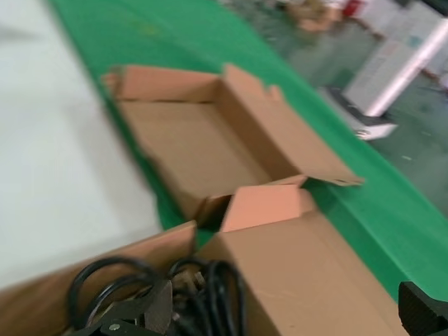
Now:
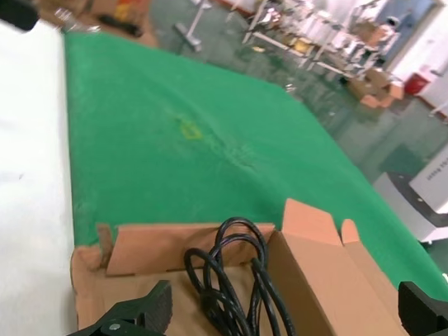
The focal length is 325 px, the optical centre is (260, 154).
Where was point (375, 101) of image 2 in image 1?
[313, 25]
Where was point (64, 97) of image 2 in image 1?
[48, 4]
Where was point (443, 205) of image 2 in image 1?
[371, 107]
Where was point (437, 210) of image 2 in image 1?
[368, 113]
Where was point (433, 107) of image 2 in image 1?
[370, 28]
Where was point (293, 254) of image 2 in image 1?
[231, 89]
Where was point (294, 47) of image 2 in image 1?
out of view
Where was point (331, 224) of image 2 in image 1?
[260, 85]
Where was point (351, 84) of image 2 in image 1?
[289, 9]
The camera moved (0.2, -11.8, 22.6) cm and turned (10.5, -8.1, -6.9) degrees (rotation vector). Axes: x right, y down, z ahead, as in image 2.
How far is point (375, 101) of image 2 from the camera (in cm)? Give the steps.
Match in image 1: (313, 25)
Lens distortion: small
Without the rotation = (313, 25) rotated by (-10.5, 8.1, 6.9) degrees = (369, 96)
Parallax in x = 369 - 375 = -6 px, too small to triangulate
Depth ≈ 496.4 cm
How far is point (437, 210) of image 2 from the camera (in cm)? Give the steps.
Match in image 1: (368, 113)
Lens distortion: small
Without the rotation = (368, 113) rotated by (-10.5, 8.1, 6.9) degrees = (422, 189)
Parallax in y = 189 - 210 = -21 px
Pixels from centre = 189 - 154 = 35 px
Depth = (focal length · move down - pixels from centre · move ahead) / parallax = (325 · (-11.8) - 35 · 22.6) / (-21) = (-3835 - 791) / (-21) = -4626 / (-21) = 220.3 cm
